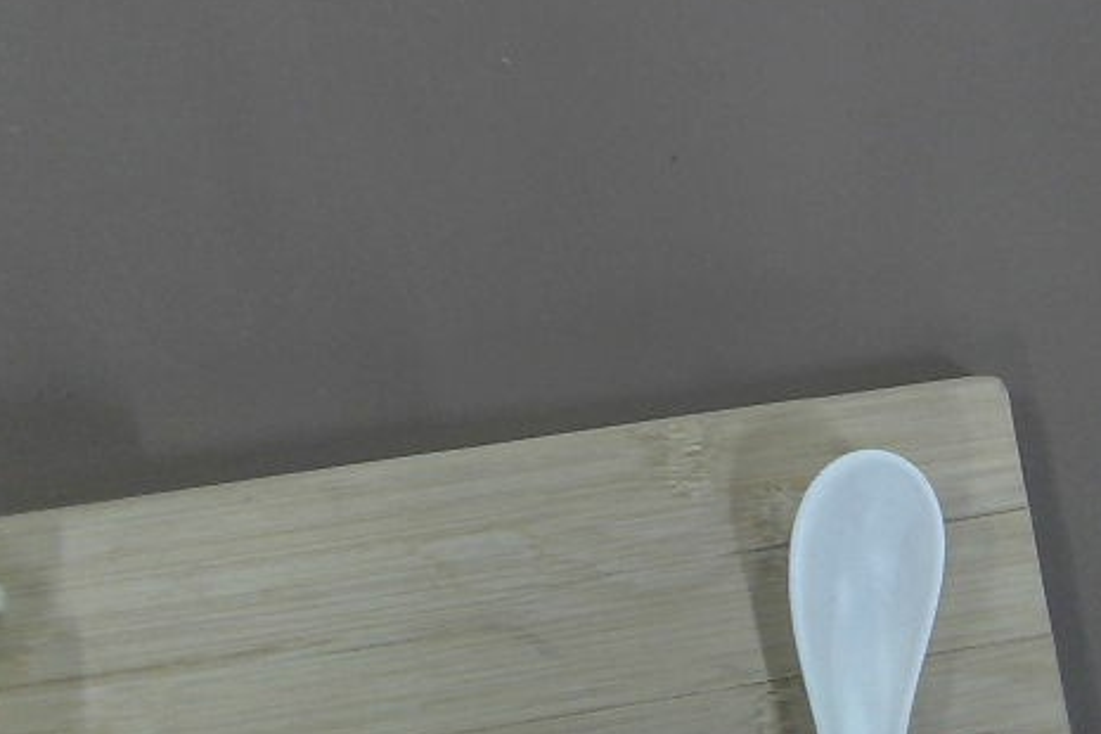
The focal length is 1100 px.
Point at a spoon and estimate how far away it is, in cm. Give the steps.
Pixel: (870, 531)
Opposite edges: (794, 615), (934, 615)
Size in the image = 934 - 794 = 140 px
True size: about 3.3 cm
Distance from the camera = focal length * true size / size in the image = 1100 * 3.3 / 140 = 25.9 cm
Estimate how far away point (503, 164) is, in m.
0.296
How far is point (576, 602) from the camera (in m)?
0.263
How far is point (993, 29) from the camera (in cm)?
31.3
